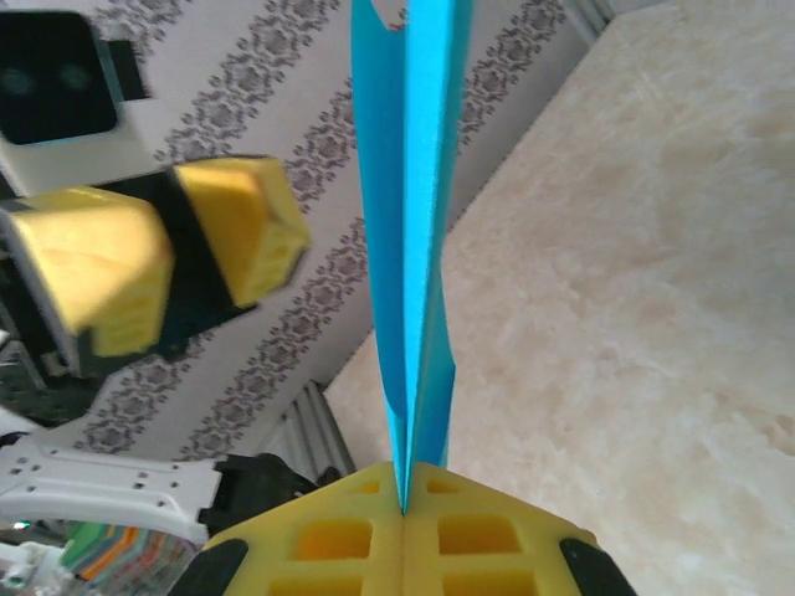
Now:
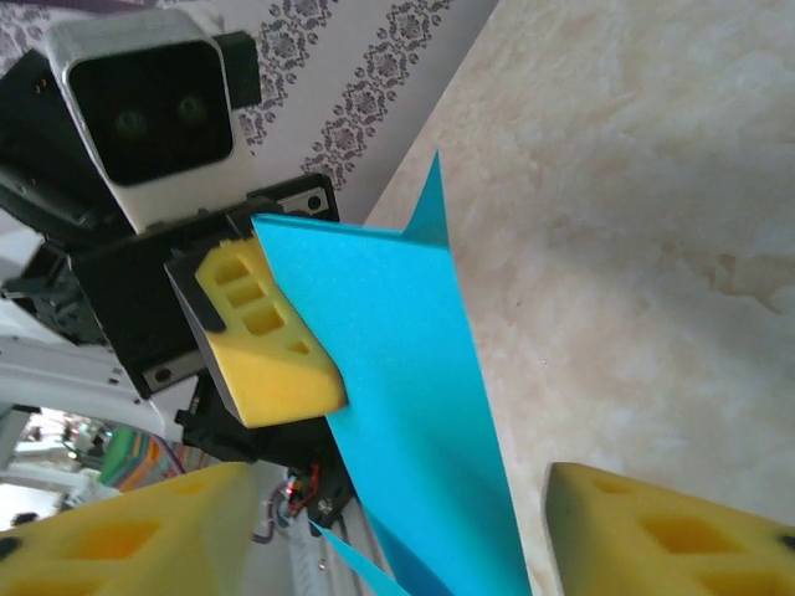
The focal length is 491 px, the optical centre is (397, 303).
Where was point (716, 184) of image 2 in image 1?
[765, 348]
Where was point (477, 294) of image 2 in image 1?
[520, 412]
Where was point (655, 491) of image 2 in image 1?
on the gripper
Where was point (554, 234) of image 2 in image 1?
[601, 365]
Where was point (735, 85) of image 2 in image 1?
[774, 261]
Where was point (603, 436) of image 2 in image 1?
[671, 578]
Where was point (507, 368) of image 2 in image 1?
[558, 493]
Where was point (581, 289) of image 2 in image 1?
[635, 425]
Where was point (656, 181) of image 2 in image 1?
[704, 334]
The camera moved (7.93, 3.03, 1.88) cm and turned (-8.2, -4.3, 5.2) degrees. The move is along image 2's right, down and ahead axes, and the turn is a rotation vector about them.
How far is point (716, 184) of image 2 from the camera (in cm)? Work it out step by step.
Match in image 1: (765, 348)
Lens distortion: small
Without the rotation = (765, 348) rotated by (8.2, 4.3, -5.2) degrees = (826, 241)
Shift in x = 826 − 716 = 110 px
Pixels from centre = 826 − 397 = 429 px
Depth = (focal length × move right − pixels from centre × move ahead) ÷ shift = (491 × 7.93 − 429 × 1.88) ÷ 110 = (3893.63 − 806.52) ÷ 110 = 3087.11 ÷ 110 = 28.1 cm
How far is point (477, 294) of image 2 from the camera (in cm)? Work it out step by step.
Match in image 1: (520, 412)
Lens distortion: small
Without the rotation = (520, 412) rotated by (8.2, 4.3, -5.2) degrees = (563, 329)
Shift in x = 563 − 477 = 86 px
Pixels from centre = 563 − 397 = 166 px
Depth = (focal length × move right − pixels from centre × move ahead) ÷ shift = (491 × 7.93 − 166 × 1.88) ÷ 86 = (3893.63 − 312.08) ÷ 86 = 3581.55 ÷ 86 = 41.6 cm
